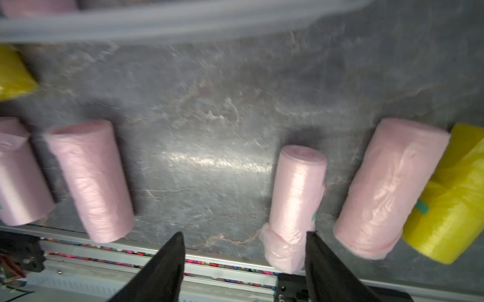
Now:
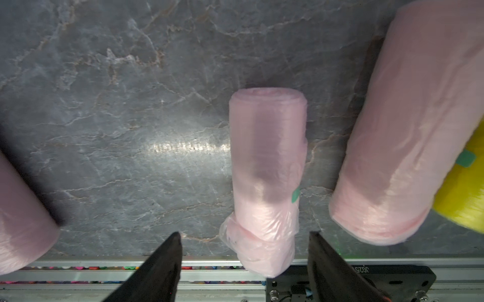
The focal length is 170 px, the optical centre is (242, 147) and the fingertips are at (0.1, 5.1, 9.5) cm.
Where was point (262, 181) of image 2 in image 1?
[294, 205]
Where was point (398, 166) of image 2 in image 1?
[378, 207]
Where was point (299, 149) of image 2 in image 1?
[320, 189]
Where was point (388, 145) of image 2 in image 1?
[373, 194]
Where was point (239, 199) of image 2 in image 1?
[276, 213]
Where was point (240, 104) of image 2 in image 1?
[289, 158]
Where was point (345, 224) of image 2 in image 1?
[344, 242]
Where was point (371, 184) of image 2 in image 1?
[362, 216]
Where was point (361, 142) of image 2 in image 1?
[357, 189]
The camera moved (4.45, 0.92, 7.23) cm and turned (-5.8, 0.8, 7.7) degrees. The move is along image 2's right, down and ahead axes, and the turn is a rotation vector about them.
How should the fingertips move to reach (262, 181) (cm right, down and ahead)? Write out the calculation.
Same point in image 1: (294, 205)
Lens distortion: small
With the camera's turn undone = (294, 205) rotated by (5.8, -0.8, -7.7) degrees = (296, 179)
Disparity in x = 296 − 262 = 34 px
Pixels from centre = 296 − 242 = 54 px
Depth = (focal length × move right − pixels from centre × move ahead) / disparity = (170 × 4.45 − 54 × 7.23) / 34 = (756.5 − 390.42) / 34 = 366.08 / 34 = 10.8 cm
Right of the camera ≈ 1.3 cm
Down from the camera ≈ 2.0 cm
Offset = (right, down, depth) − fingertips = (1.3, 2.0, 10.8) − (0.1, 5.1, 9.5) = (1.2, -3.1, 1.3) cm
Would closing now pinch that exact spot? no
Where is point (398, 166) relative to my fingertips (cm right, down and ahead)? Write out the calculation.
Same point in image 1: (378, 207)
Lens distortion: small
With the camera's turn undone = (378, 207) rotated by (5.8, -0.8, -7.7) degrees = (376, 170)
Disparity in x = 376 − 398 = -22 px
Pixels from centre = 376 − 242 = 134 px
Depth = (focal length × move right − pixels from centre × move ahead) / disparity = (170 × 4.45 − 134 × 7.23) / (-22) = (756.5 − 968.82) / (-22) = -212.32 / (-22) = 9.7 cm
Right of the camera = (x − centre x) × depth / focal length = (398 − 242) × 9.7 / 170 = 8.9 cm
Down from the camera = (y − centre y) × depth / focal length = (166 − 147) × 9.7 / 170 = 1.1 cm
Offset = (right, down, depth) − fingertips = (8.9, 1.1, 9.7) − (0.1, 5.1, 9.5) = (8.8, -4.0, 0.2) cm
Would closing now pinch that exact spot? no
